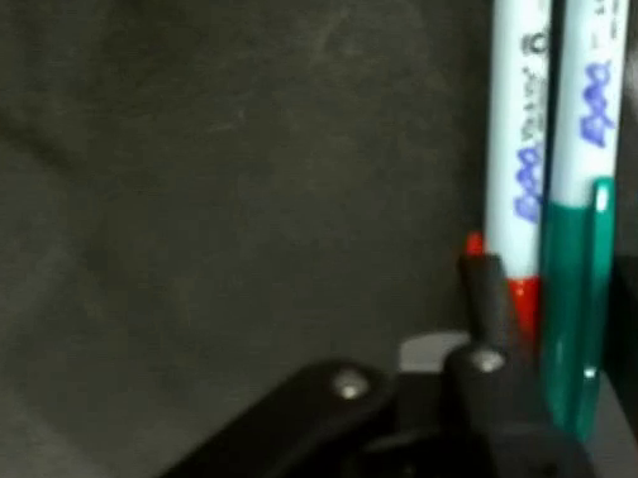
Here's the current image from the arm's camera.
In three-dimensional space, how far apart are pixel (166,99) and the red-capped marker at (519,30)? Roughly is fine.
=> Approximately 7 cm.
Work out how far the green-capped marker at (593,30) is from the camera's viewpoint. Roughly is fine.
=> The depth is 15 cm.
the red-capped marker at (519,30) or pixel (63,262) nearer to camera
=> The red-capped marker at (519,30) is closest.
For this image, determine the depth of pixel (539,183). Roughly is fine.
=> About 16 cm from the camera.
